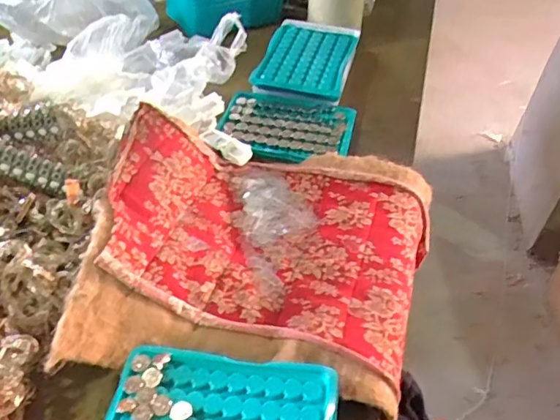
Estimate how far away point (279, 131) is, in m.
0.526
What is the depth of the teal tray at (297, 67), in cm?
59.1
